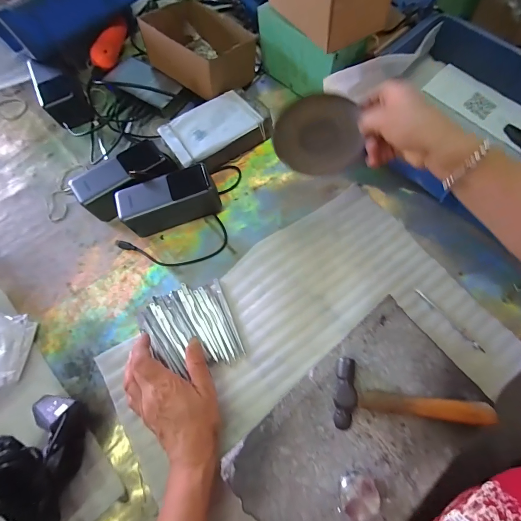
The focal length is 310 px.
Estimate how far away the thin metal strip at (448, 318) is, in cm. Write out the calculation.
Edge pixels: (415, 289), (484, 352)
True span across the view ≈ 12.0 cm
Span in pixels = √((484 − 415)² + (352 − 289)²) = 93 px
Distance = focal length × true span / span in pixels = 310 × 12.0 / 93 = 40.0 cm
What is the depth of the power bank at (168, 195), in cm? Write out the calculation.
Edge pixels: (118, 217), (215, 184)
True span across the view ≈ 14.5 cm
Span in pixels = √((215 − 118)² + (217 − 184)²) = 102 px
Distance = focal length × true span / span in pixels = 310 × 14.5 / 102 = 44.1 cm
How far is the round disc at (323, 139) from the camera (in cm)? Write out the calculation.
Edge pixels: (271, 137), (363, 137)
True span across the view ≈ 11.5 cm
Span in pixels = 363 − 271 = 92 px
Distance = focal length × true span / span in pixels = 310 × 11.5 / 92 = 38.8 cm
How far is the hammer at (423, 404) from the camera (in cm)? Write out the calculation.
Edge pixels: (333, 413), (497, 414)
True span across the view ≈ 16.2 cm
Span in pixels = √((497 − 333)² + (414 − 413)²) = 164 px
Distance = focal length × true span / span in pixels = 310 × 16.2 / 164 = 30.6 cm
